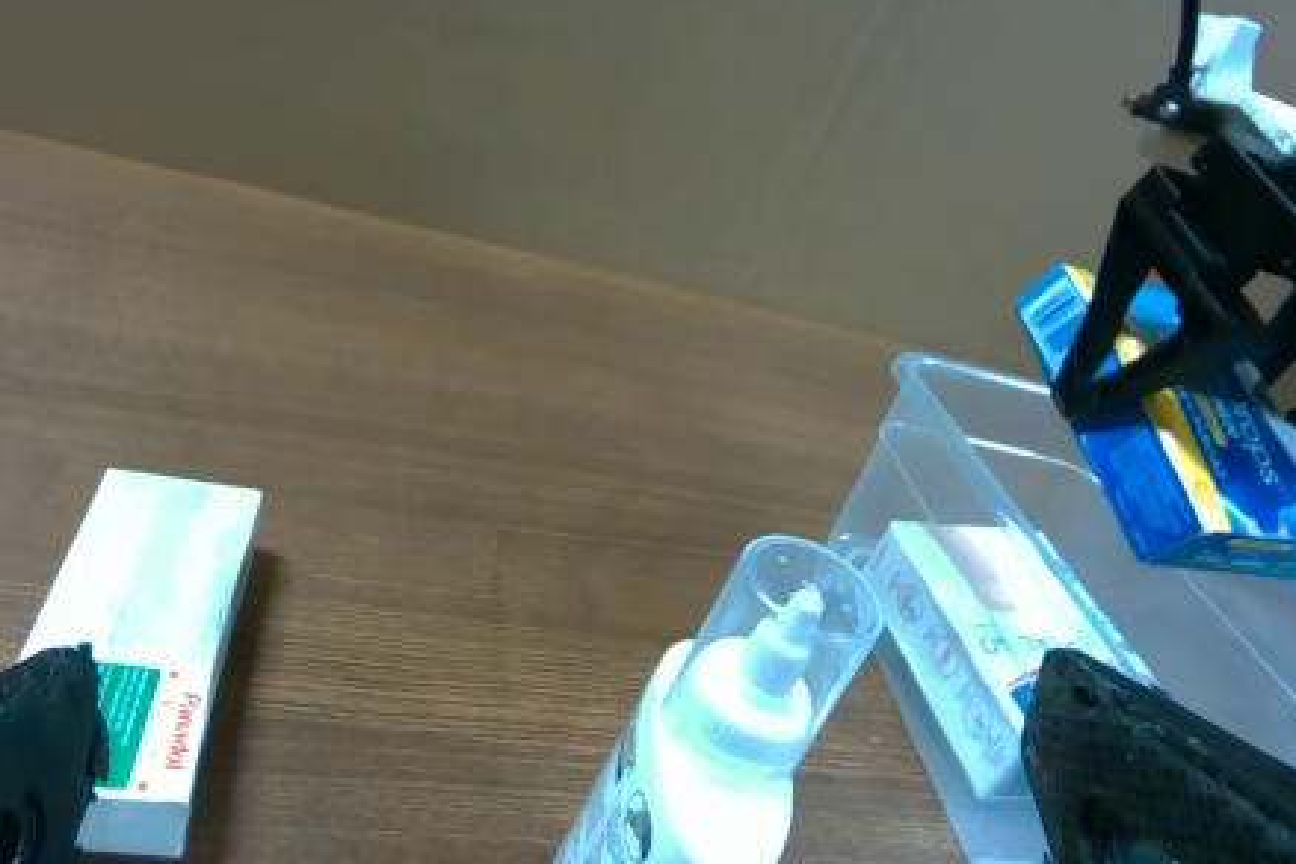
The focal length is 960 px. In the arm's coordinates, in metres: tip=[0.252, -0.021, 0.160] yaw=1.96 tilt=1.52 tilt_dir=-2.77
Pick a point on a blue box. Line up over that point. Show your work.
Blue box: pixel (1202, 463)
Where the gripper would land: below the image
Gap right in the image ≈ 0.236 m
Gap up in the image ≈ 0.196 m
Image right, in the arm's axes = (cos(yaw), sin(yaw)) = (cos(1.96), sin(1.96)) = (-0.379, 0.925)
Image up, in the arm's axes = (-sin(yaw), cos(yaw)) = (-0.925, -0.379)
Move = gap right × image right + gap up × image up = 0.236 × (-0.379, 0.925) + 0.196 × (-0.925, -0.379) = (-0.271, 0.144) m
New position = tip + move = (0.252, -0.021) + (-0.271, 0.144) = (-0.019, 0.123) m
Distance to move = √((-0.271)² + 0.144²) = 0.307 m
Lined up before the move (within 0.02 m)? 0.307 ≥ 0.02, so no
